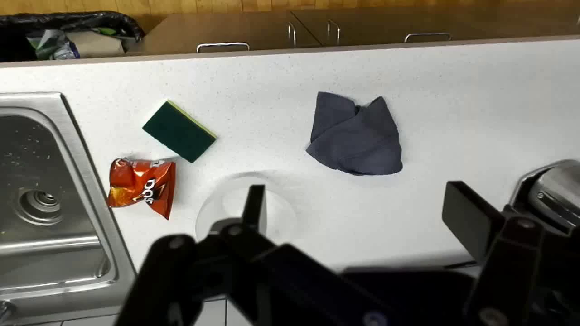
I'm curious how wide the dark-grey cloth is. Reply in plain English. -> The dark-grey cloth: about 16.8 cm.
